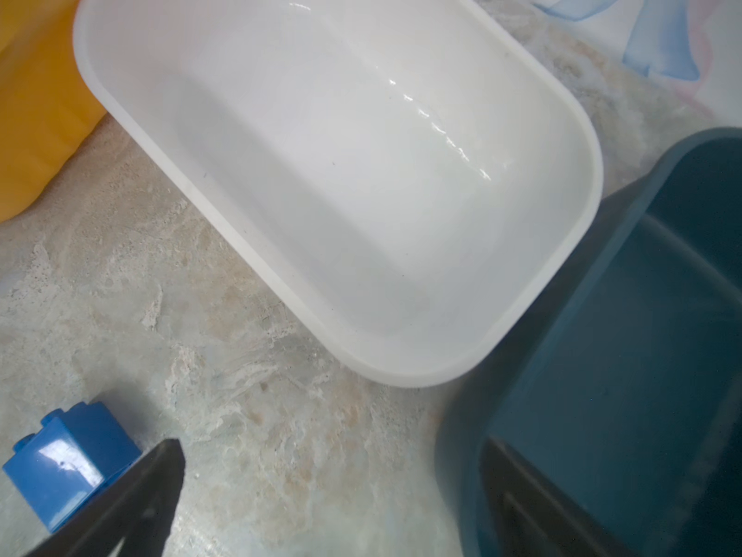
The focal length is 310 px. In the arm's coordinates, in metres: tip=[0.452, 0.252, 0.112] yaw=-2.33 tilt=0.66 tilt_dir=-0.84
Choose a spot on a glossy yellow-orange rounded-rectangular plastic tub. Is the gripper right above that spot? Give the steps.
Glossy yellow-orange rounded-rectangular plastic tub: at (4, 107)
Where the gripper would land: (318, 400)
Error right in the picture ≈ -0.156 m
Error up in the picture ≈ 0.139 m
Picture right, in the arm's axes = (cos(yaw), sin(yaw)) = (cos(-2.33), sin(-2.33)) = (-0.688, -0.725)
Picture up, in the arm's axes = (-sin(yaw), cos(yaw)) = (0.725, -0.688)
Move = error right * picture right + error up * picture up = -0.156 * (-0.688, -0.725) + 0.139 * (0.725, -0.688) = (0.208, 0.017) m
Target = tip + move = (0.452, 0.252) + (0.208, 0.017) = (0.660, 0.269) m
Distance to move = sqrt(0.208^2 + 0.017^2) = 0.209 m
Lined up (within 0.02 m)? 0.209 >= 0.02, so no
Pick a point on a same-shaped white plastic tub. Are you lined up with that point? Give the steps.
Same-shaped white plastic tub: at (366, 134)
Where the gripper would land: (318, 400)
Error right in the picture ≈ 0.032 m
Error up in the picture ≈ 0.161 m
Picture right, in the arm's axes = (cos(yaw), sin(yaw)) = (cos(-2.33), sin(-2.33)) = (-0.688, -0.725)
Picture up, in the arm's axes = (-sin(yaw), cos(yaw)) = (0.725, -0.688)
Move = error right * picture right + error up * picture up = 0.032 * (-0.688, -0.725) + 0.161 * (0.725, -0.688) = (0.095, -0.134) m
Target = tip + move = (0.452, 0.252) + (0.095, -0.134) = (0.547, 0.118) m
Distance to move = sqrt(0.095^2 + (-0.134)^2) = 0.164 m
Lined up (within 0.02 m)? 0.164 >= 0.02, so no
